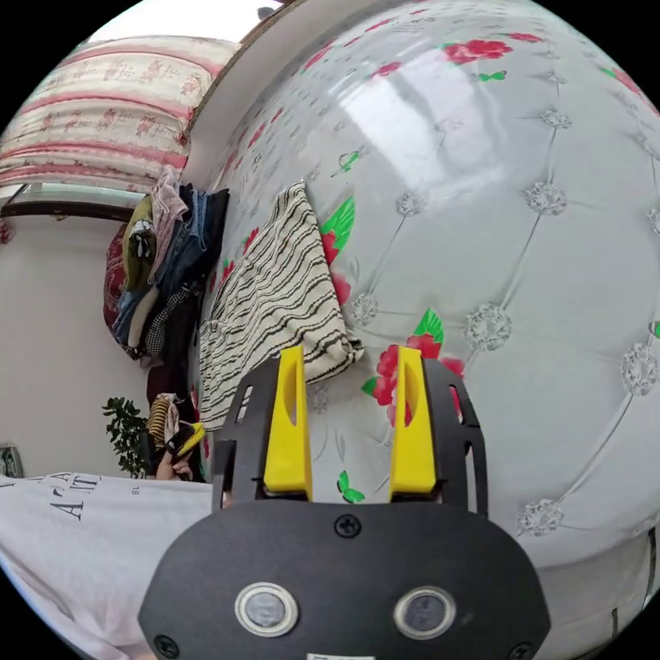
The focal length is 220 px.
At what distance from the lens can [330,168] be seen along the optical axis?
14.60 inches

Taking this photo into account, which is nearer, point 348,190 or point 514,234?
point 514,234

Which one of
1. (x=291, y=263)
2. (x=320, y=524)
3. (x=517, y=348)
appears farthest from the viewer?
(x=291, y=263)

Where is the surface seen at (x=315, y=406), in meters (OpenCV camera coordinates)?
(-0.022, 0.107, 0.303)

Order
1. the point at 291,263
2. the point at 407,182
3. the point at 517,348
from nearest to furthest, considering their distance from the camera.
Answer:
the point at 517,348 < the point at 407,182 < the point at 291,263

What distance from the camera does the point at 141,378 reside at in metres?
1.566

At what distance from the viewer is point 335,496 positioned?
0.254 metres

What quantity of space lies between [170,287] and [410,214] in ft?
3.668

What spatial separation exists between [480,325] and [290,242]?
1.143 ft

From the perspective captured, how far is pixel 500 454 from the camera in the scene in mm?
135

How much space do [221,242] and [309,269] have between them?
770 mm

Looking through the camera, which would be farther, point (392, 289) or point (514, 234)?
point (392, 289)

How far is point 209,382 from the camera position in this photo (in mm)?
671

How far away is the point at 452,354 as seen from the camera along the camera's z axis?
0.614ft

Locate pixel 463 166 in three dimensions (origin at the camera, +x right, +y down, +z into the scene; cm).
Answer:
(14.8, -19.3, 19.3)

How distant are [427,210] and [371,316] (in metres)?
0.140

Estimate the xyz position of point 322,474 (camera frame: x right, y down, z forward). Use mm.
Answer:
(-13, 204, 277)

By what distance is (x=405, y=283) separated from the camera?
234 millimetres

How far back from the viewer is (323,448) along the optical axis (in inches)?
11.15

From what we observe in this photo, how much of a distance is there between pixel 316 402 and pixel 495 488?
0.241m

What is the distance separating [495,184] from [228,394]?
63.8 centimetres

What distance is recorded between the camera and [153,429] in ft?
2.561
